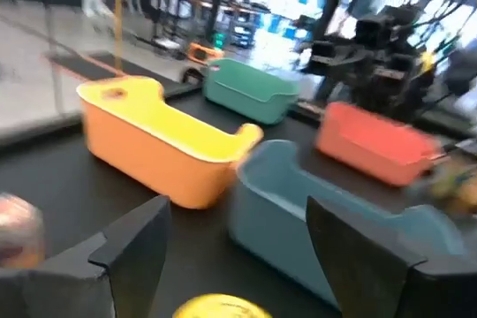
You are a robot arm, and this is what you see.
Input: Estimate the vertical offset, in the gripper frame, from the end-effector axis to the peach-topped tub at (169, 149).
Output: 3.1 centimeters down
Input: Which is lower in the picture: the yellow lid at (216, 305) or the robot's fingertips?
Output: the yellow lid at (216, 305)
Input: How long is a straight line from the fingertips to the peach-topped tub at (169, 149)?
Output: approx. 18.5 centimeters
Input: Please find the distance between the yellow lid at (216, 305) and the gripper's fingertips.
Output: approx. 4.4 centimeters
